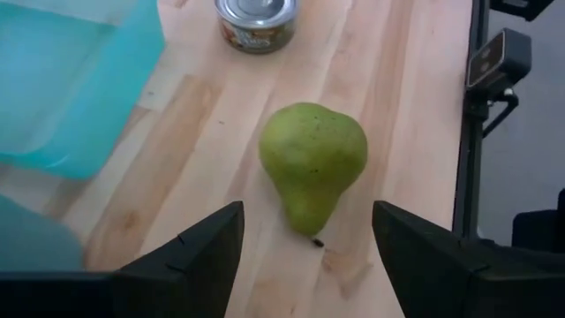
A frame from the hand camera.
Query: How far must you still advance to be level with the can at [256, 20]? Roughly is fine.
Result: around 20 centimetres
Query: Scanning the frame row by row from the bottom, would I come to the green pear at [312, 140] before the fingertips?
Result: no
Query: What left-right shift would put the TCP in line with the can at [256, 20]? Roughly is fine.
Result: 4 centimetres to the left
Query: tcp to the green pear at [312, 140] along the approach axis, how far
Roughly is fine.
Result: around 8 centimetres
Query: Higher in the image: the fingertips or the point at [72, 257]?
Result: the fingertips
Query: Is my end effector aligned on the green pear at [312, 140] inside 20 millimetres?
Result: yes
